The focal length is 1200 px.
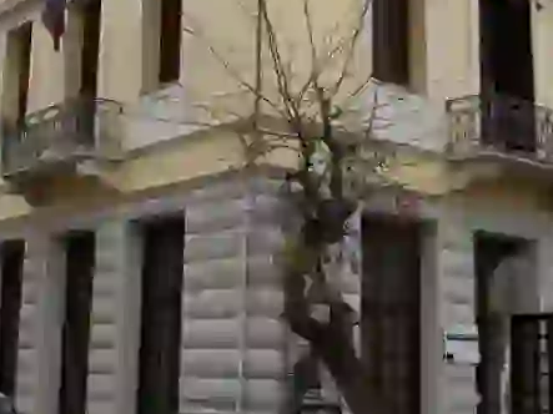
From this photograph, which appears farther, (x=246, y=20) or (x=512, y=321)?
(x=512, y=321)

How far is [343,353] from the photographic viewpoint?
14.1m

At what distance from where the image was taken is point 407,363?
17804 millimetres

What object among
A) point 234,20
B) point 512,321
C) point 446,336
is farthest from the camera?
point 512,321

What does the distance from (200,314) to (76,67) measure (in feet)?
20.5

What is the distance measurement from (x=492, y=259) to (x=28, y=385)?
7.96m

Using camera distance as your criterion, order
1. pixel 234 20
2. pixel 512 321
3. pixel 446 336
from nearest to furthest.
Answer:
pixel 446 336 < pixel 234 20 < pixel 512 321

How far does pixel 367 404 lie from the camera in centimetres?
1416

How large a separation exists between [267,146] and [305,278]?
2.13 metres

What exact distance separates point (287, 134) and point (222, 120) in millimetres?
1080

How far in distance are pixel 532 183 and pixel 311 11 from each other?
16.2ft

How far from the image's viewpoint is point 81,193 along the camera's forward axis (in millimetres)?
19330

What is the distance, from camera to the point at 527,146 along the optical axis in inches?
728

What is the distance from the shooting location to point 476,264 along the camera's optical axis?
752 inches

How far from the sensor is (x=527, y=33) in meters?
20.0

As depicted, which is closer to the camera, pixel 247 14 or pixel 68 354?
pixel 247 14

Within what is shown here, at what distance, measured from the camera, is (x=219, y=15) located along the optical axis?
16760 mm

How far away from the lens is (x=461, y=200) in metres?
18.3

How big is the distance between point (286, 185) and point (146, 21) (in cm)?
458

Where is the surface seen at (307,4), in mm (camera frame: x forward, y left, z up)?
(16563, -430, 2810)

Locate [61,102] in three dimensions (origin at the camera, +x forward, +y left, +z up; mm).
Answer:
(19393, 3497, 1697)

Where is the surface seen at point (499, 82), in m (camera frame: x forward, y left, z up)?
(19.98, -3.70, 2.06)

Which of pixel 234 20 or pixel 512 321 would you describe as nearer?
pixel 234 20
